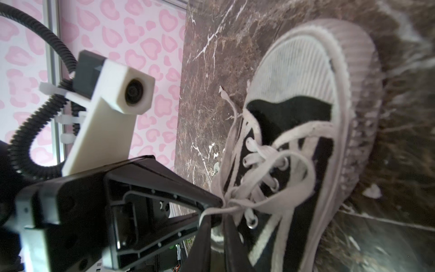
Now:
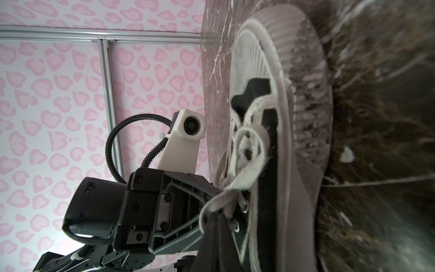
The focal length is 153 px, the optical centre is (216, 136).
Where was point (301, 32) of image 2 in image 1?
[372, 65]
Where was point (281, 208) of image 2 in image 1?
[311, 235]
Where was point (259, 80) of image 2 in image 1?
[319, 103]
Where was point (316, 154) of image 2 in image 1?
[349, 187]
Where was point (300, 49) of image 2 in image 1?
[369, 84]
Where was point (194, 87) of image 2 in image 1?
[170, 58]
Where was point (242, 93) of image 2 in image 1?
[276, 103]
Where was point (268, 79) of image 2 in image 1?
[330, 105]
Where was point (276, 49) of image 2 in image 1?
[349, 76]
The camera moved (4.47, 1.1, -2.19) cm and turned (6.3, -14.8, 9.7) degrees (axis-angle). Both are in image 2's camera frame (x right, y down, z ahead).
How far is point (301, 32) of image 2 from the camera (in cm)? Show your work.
In image 1: (372, 65)
Lens distortion: small, but non-square pixels can throw off triangulation
Estimated depth ≈ 8.1 cm
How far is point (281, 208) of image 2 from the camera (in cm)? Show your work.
In image 1: (311, 235)
Lens distortion: small, but non-square pixels can throw off triangulation
Estimated depth ≈ 8.4 cm
